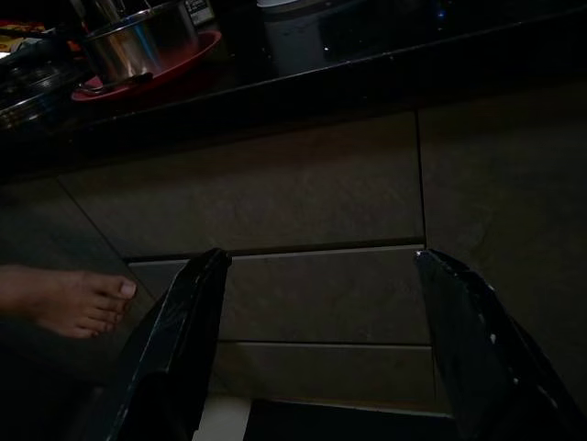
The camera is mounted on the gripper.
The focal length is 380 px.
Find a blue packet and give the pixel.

not in frame

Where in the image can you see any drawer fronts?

x=321, y=193

